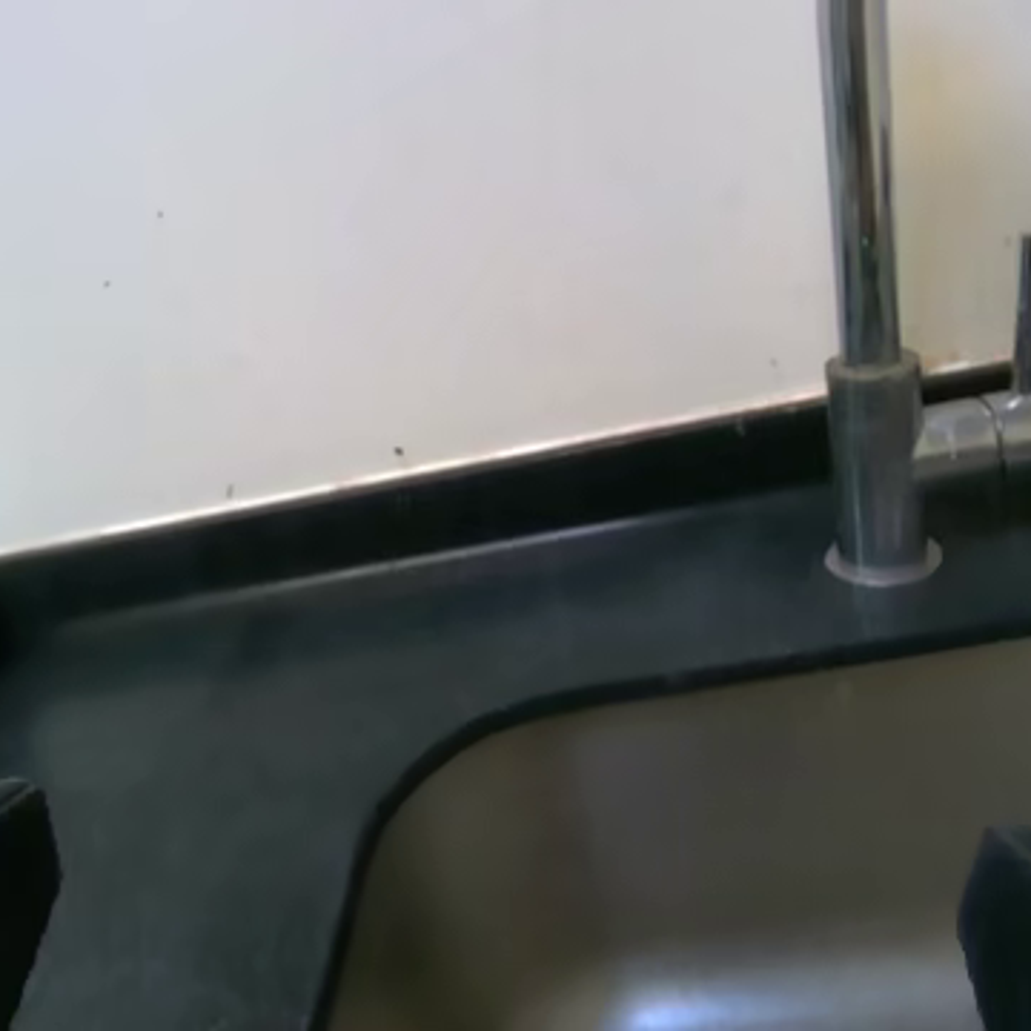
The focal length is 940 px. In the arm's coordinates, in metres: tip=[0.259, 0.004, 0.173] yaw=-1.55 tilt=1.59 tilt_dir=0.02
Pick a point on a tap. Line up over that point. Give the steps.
Tap: at (903, 445)
Spot straight below the gripper: below the image
Offset right in the image ~ 0.130 m
Offset up in the image ~ 0.280 m
Image right, in the arm's axes = (cos(yaw), sin(yaw)) = (cos(-1.55), sin(-1.55)) = (0.021, -1.000)
Image up, in the arm's axes = (-sin(yaw), cos(yaw)) = (1.000, 0.021)
Move = offset right * image right + offset up * image up = 0.130 * (0.021, -1.000) + 0.280 * (1.000, 0.021) = (0.283, -0.124) m
Goal = tip + move = (0.259, 0.004) + (0.283, -0.124) = (0.542, -0.120) m
Length of the move = sqrt(0.283**2 + (-0.124)**2) = 0.309 m
Lined up already (within 0.02 m)? 0.309 >= 0.02, so no
